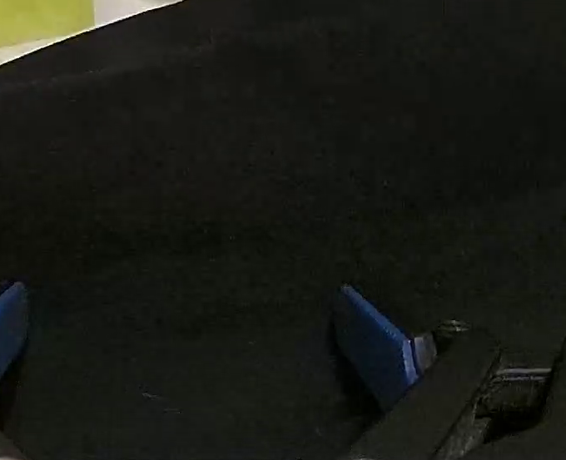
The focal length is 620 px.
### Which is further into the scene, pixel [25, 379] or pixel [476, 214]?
pixel [476, 214]

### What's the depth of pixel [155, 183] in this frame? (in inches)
6.5in

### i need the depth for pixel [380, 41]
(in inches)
7.1in

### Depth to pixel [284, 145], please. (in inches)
6.8in

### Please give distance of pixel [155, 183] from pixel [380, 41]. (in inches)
3.2in

